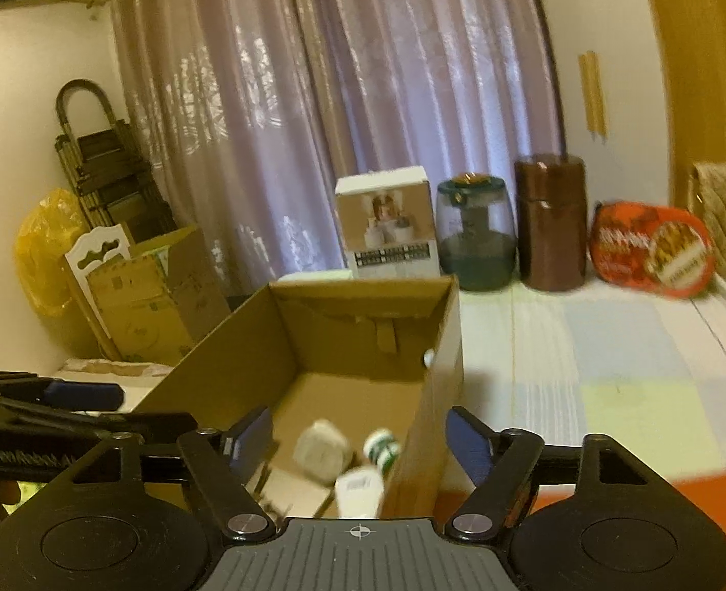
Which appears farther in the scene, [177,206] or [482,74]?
[177,206]

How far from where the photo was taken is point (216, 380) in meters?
0.343

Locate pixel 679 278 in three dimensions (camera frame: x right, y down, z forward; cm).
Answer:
(46.1, -3.4, 41.7)

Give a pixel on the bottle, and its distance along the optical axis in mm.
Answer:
[381,446], 313 mm

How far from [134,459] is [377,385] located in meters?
0.369

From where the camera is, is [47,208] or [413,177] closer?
[413,177]

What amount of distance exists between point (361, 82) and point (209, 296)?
940mm

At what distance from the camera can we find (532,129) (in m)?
1.225

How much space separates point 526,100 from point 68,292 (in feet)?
6.038

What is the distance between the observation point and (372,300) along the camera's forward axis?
14.97 inches

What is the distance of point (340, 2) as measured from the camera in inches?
43.53

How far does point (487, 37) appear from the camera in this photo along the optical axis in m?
1.064

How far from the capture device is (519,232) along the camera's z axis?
0.545 meters

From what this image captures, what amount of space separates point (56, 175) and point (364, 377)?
1.690 metres

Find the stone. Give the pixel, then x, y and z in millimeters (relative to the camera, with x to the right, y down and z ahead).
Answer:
(321, 453), at (-36, 136, 311)

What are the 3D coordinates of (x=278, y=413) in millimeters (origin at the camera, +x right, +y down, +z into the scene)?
(-96, 133, 413)

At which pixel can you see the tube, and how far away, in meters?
(361, 490), 0.284 meters

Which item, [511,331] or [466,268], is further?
[466,268]

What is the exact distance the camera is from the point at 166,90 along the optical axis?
1.449m

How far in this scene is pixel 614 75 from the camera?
0.602m
